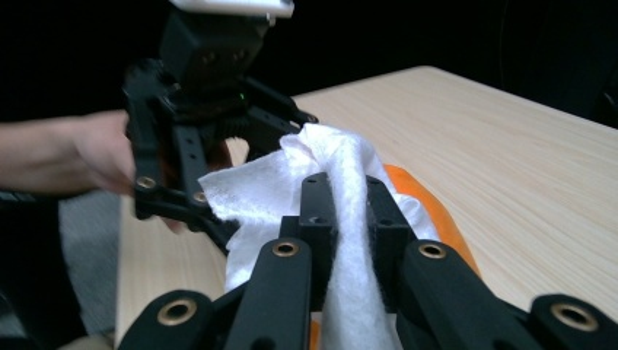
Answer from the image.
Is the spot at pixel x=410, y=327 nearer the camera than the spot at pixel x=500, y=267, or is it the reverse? the spot at pixel x=410, y=327
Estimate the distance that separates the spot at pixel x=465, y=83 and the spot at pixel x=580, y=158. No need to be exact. 26 centimeters
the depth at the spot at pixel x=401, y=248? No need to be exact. 8 centimeters
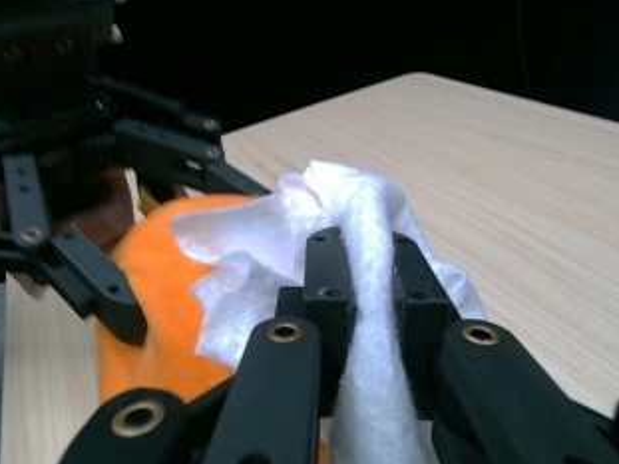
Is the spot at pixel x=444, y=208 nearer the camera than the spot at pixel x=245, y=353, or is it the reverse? the spot at pixel x=245, y=353
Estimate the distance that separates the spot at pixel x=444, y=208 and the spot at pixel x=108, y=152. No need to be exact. 28 centimeters
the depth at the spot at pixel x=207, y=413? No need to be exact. 6 centimeters
